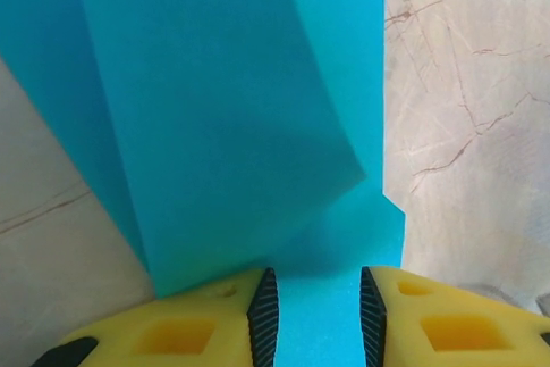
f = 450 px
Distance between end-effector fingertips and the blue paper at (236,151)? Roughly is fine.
The separation between the fingertips and the blue paper at (236,151) measures 4 centimeters.
